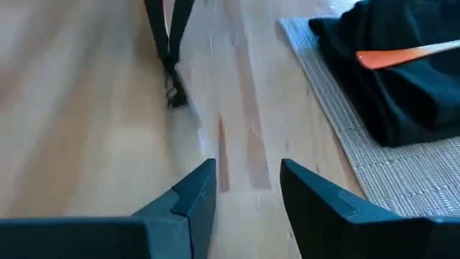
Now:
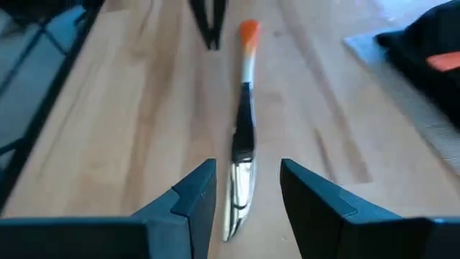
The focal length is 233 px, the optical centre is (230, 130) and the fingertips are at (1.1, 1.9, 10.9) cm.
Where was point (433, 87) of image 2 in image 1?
[356, 85]
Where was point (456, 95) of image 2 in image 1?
[376, 96]
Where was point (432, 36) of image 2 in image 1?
[364, 28]
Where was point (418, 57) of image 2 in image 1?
[348, 50]
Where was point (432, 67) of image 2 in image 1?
[360, 63]
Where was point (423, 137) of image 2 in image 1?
[336, 139]
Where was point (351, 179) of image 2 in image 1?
[249, 182]
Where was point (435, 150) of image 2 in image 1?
[346, 157]
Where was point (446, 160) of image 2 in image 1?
[354, 169]
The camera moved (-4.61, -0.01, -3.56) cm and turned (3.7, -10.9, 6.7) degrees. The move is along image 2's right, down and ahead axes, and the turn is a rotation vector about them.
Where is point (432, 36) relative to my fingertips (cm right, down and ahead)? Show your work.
In image 1: (364, 28)
Lens distortion: small
Corrected for the turn = (364, 28) rotated by (-3.7, 10.9, -6.7) degrees = (411, 14)
Shift in y = 14 − 36 = -22 px
Pixels from centre = 14 − 130 = -116 px
Depth = (focal length × move down − pixels from centre × move ahead) / shift = (233 × (-0.01) − (-116) × (-3.56)) / (-22) = (-2.33 − 412.96) / (-22) = -415.29 / (-22) = 18.9 cm
Right of the camera ≈ 16.6 cm
Down from the camera ≈ -7.7 cm
From the fingertips = (right, down, depth) − fingertips = (16.6, -7.7, 18.9) − (1.1, 1.9, 10.9) = (15.5, -9.6, 8.0) cm
Is that point where the fingertips would close? no
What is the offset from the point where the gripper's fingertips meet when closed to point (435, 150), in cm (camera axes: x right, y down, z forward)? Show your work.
In image 1: (346, 157)
Lens distortion: small, but there's too little parallax to triangulate reliably
Depth by eye ≈ 15.8 cm
Right of the camera ≈ 14.1 cm
Down from the camera ≈ 1.4 cm
From the fingertips = (right, down, depth) − fingertips = (14.1, 1.4, 15.8) − (1.1, 1.9, 10.9) = (13.0, -0.5, 4.9) cm
Is that point where the fingertips would close? no
